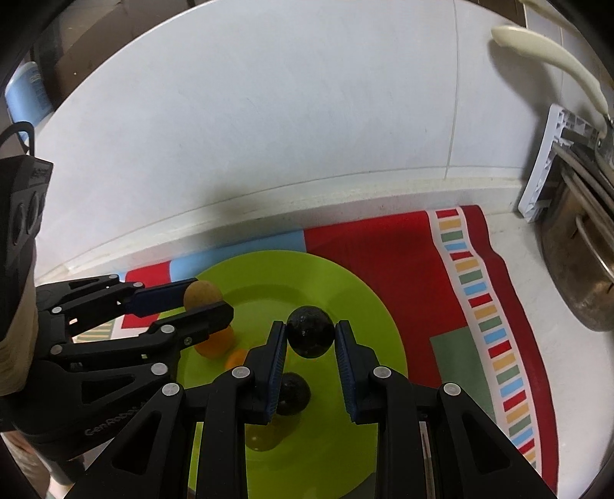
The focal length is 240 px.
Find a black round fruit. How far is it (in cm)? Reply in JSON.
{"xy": [310, 337], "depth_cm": 11.1}
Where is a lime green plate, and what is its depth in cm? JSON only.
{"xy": [368, 307], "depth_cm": 16.9}
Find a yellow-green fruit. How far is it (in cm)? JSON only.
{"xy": [265, 434], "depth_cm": 11.5}
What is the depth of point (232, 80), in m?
0.127
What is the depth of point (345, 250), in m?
0.214
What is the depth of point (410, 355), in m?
0.157
